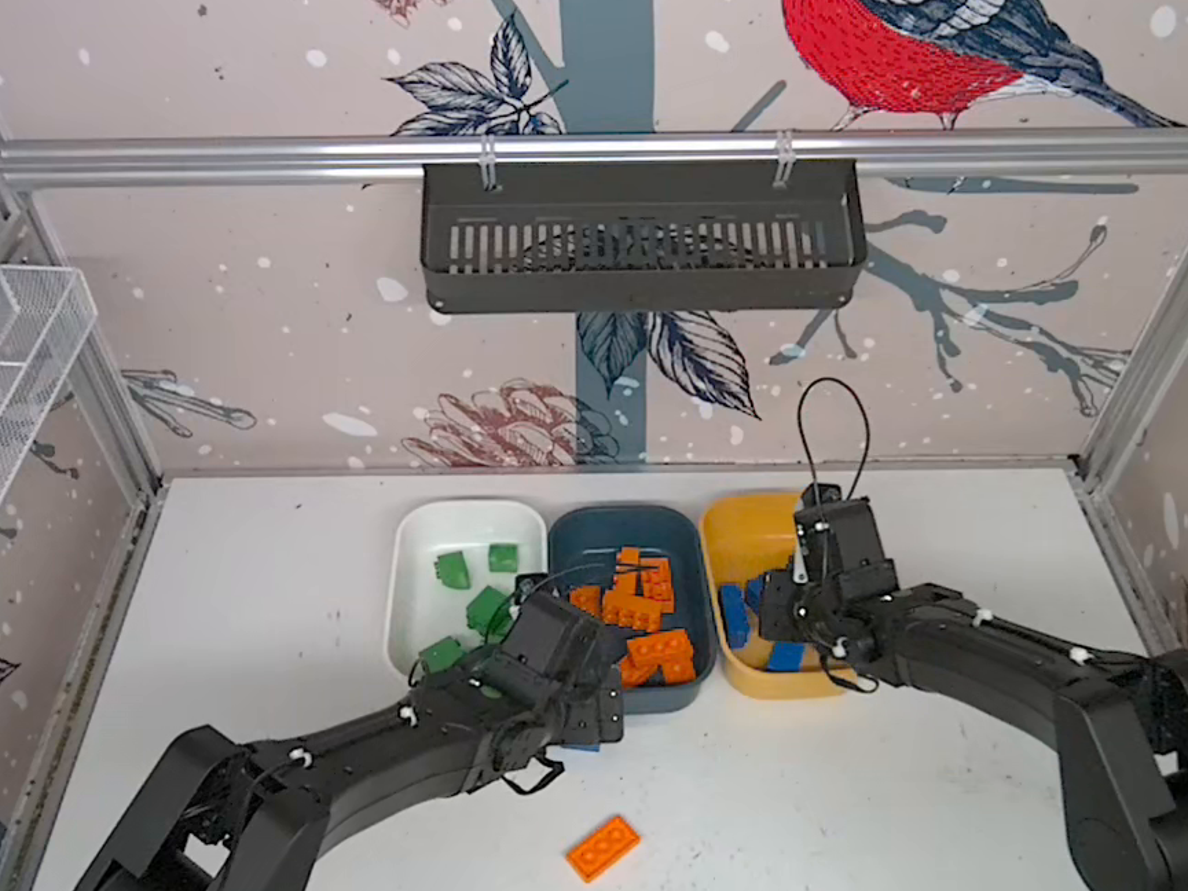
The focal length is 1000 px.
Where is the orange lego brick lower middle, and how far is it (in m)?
(670, 651), 1.041 m
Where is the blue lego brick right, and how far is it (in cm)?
(737, 642), 105.4 cm
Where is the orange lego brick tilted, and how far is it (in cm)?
(612, 840), 92.0 cm
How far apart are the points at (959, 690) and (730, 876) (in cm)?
32.6
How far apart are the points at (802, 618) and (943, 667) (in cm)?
20.5
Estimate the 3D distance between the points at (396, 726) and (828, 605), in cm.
39.6
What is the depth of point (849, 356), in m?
1.17
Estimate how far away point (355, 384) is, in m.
1.18
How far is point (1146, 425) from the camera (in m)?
1.19
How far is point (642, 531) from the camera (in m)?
1.08
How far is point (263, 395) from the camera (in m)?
1.20
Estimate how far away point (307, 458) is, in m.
1.27
